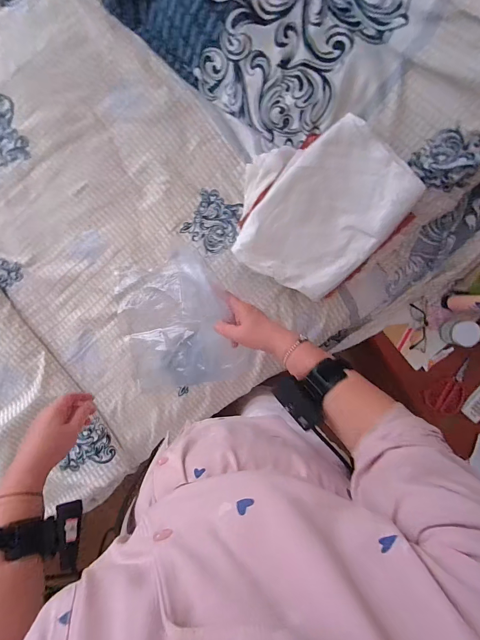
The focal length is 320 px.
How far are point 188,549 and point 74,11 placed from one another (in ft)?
3.081

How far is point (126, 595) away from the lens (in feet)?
0.622

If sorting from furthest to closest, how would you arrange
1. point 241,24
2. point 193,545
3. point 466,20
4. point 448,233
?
point 448,233, point 241,24, point 466,20, point 193,545

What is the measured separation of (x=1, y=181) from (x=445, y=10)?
2.755ft

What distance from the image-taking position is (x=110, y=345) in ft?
2.334

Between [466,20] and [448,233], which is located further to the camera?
[448,233]

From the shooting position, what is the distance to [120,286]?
0.700 meters

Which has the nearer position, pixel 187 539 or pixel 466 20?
pixel 187 539

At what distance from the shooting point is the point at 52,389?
2.228 feet

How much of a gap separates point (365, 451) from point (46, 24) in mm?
944

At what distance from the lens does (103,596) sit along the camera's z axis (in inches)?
7.68

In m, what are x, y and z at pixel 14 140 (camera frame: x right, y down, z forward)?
(-0.465, -0.366, 0.677)

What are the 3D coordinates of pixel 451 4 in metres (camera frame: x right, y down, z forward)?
(0.304, -0.451, 0.497)

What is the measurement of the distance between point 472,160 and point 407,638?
26.88 inches

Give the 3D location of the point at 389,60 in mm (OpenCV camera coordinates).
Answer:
(258, -444, 589)

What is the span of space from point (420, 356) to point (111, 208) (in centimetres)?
79.9

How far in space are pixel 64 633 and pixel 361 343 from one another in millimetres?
780

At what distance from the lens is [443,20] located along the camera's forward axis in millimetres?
512

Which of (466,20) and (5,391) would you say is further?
(5,391)

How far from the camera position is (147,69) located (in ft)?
2.223

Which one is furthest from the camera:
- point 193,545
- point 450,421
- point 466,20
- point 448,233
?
point 450,421

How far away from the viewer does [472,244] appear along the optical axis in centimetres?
69.9

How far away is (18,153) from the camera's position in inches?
26.78
